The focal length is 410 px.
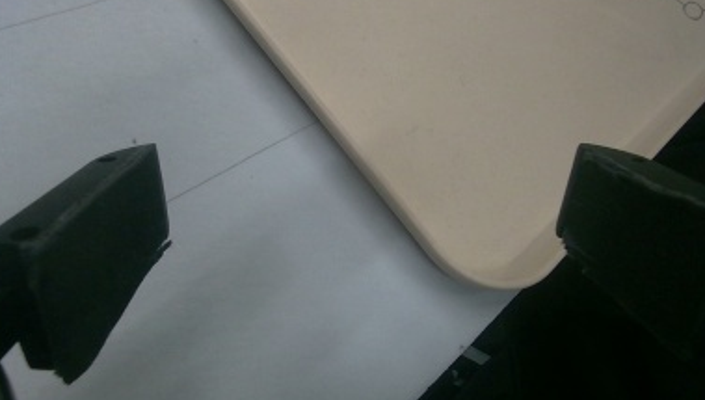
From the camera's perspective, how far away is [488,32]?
22.6cm

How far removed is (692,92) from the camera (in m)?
0.256

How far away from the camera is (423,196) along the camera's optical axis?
0.178m

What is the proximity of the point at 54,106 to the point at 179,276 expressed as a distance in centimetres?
8.0

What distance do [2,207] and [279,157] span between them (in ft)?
0.319

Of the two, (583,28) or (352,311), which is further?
(583,28)

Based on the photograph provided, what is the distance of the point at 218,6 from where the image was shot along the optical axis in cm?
18.3

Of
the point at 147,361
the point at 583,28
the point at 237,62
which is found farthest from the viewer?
the point at 583,28

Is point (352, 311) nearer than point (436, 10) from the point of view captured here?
Yes

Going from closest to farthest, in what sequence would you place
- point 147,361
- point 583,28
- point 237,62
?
1. point 147,361
2. point 237,62
3. point 583,28

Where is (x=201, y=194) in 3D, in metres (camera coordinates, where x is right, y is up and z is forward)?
(-0.058, 0.002, 0.152)

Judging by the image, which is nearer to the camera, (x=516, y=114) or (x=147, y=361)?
(x=147, y=361)

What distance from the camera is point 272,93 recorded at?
0.175m

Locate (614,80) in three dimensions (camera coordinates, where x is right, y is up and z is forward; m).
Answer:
(0.156, 0.071, 0.245)

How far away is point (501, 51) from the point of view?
225 millimetres

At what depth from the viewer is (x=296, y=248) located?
0.156 m

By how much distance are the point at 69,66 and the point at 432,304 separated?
172 millimetres

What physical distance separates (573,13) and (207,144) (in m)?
0.239

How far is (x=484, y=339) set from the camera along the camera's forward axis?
0.170 m

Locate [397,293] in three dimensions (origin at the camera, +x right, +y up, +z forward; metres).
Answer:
(0.018, -0.037, 0.162)

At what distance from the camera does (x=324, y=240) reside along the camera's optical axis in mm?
161

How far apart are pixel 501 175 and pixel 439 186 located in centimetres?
3.5

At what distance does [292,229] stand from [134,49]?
0.101 meters
